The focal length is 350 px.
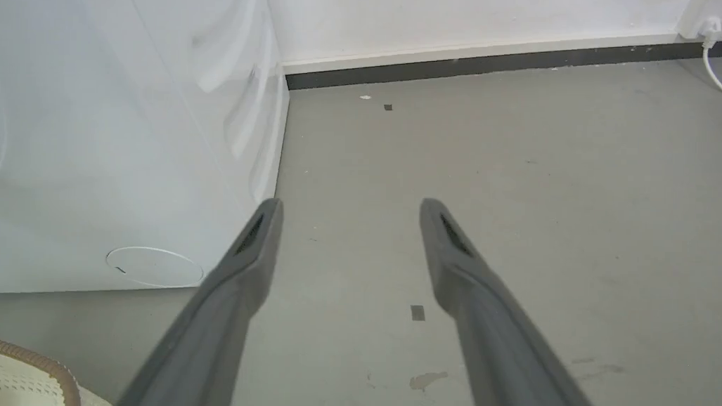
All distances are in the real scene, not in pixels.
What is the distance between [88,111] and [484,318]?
0.960 ft

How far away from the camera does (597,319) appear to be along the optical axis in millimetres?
448

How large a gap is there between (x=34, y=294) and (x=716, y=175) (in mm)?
1125

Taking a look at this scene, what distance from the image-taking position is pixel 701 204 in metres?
0.545

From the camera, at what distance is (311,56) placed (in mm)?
747

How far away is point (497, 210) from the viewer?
0.566 meters

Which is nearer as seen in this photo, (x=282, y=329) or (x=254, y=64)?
(x=282, y=329)

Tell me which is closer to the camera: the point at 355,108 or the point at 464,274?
the point at 464,274

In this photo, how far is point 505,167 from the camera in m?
0.621

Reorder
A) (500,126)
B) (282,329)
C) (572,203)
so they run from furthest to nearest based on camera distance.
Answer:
(500,126) → (572,203) → (282,329)

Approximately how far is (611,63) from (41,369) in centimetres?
109.9

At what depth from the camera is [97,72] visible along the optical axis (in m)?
0.214

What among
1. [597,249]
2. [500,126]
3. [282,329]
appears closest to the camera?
[282,329]

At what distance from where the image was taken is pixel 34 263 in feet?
1.338

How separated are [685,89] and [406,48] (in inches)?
23.19

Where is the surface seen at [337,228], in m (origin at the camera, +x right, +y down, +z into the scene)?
(-0.039, 0.041, 0.559)

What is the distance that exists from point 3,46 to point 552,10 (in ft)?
2.782

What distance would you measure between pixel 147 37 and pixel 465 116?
1.962ft

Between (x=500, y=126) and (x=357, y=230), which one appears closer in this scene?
(x=357, y=230)

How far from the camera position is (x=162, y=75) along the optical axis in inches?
10.31

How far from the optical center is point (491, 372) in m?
0.067

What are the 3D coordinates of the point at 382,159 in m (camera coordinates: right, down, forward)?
(0.040, -0.082, 0.651)

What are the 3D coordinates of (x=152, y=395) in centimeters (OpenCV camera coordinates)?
(-3.4, 3.1, 5.5)
